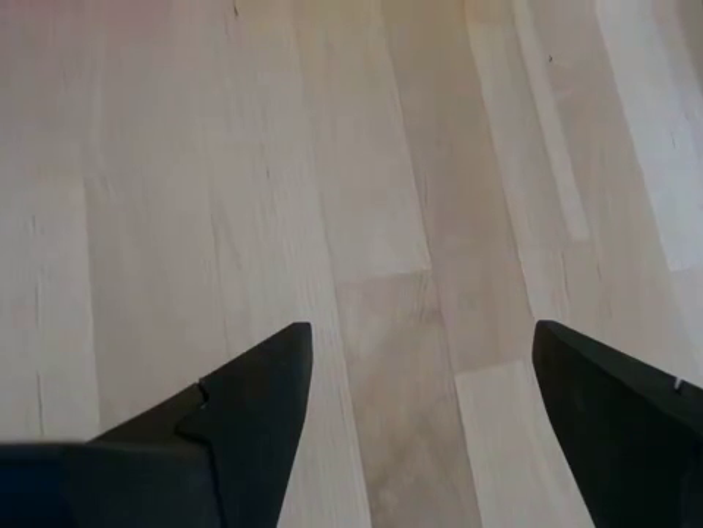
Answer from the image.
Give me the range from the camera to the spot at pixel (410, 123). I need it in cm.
23.4 cm.

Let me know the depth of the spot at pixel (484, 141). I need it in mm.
242 mm.

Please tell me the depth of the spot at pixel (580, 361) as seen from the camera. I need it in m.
Approximately 0.082 m.

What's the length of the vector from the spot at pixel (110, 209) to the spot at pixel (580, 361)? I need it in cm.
Estimated: 18.1 cm.

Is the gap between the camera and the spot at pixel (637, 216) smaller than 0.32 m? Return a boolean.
true

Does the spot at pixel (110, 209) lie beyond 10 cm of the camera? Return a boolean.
true

